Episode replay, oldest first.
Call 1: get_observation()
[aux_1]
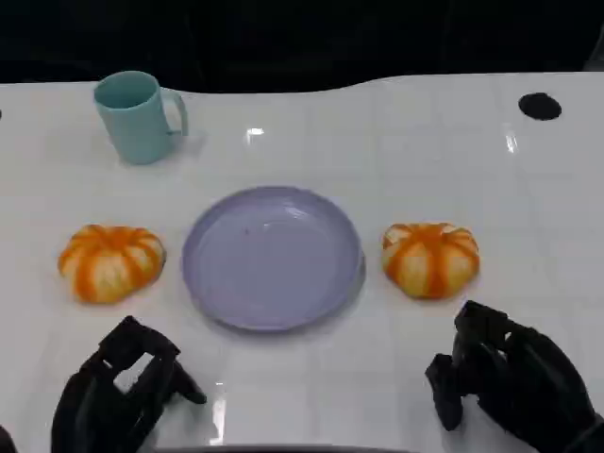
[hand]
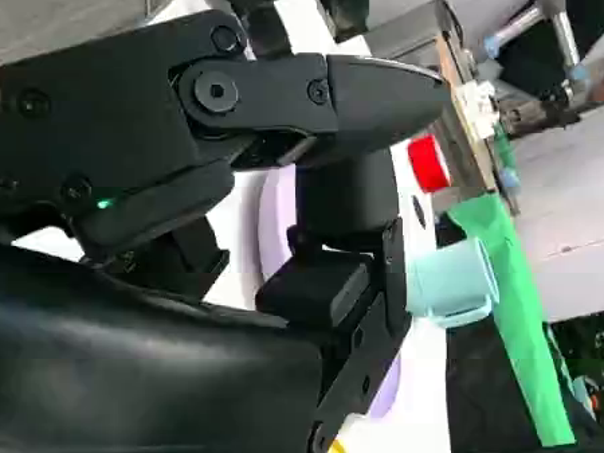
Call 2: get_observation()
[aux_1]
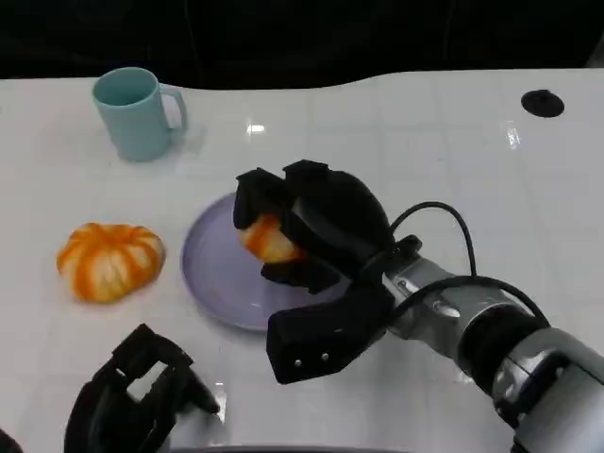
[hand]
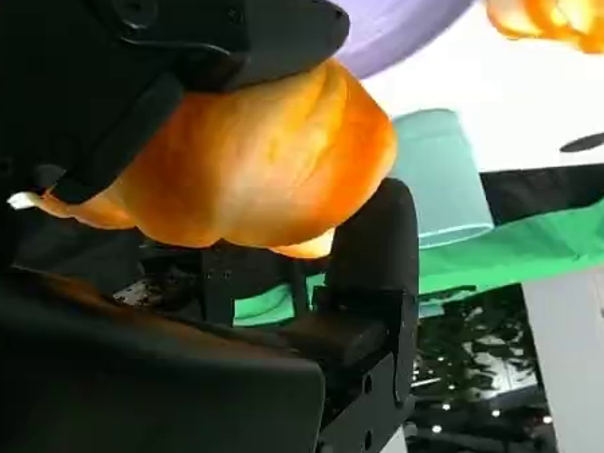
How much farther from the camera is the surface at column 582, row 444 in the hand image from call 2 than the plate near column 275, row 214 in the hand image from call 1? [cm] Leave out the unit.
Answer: 206.5
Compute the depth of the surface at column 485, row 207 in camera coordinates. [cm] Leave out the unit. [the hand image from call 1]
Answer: 120.5
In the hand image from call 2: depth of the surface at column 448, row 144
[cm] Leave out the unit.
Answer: 39.3
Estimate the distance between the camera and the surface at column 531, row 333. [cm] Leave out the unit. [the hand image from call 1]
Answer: 93.3
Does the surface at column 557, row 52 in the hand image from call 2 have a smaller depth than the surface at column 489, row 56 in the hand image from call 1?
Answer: Yes
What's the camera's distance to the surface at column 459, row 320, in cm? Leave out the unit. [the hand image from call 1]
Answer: 53.7
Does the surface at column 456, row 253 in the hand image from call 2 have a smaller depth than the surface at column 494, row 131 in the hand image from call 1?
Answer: Yes
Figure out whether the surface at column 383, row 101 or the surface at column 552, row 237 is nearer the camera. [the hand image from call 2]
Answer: surface at column 383, row 101
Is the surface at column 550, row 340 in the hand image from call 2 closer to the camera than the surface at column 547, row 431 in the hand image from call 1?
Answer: No
